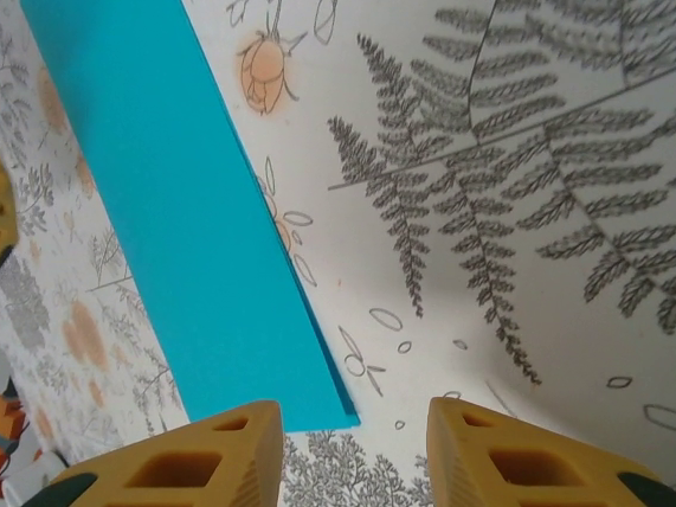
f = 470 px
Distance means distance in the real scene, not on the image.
direct distance point 8,438–point 362,37 = 73.1 centimetres
viewer distance to point 548,21 = 7.1 centimetres
point 8,438 depth (from camera) = 61.3 centimetres
farther of point 78,220 and point 362,37 = point 78,220
distance camera to point 95,246 = 23.7 centimetres
point 545,436 camera range = 7.3 centimetres
depth reading for point 105,156 = 19.6 centimetres
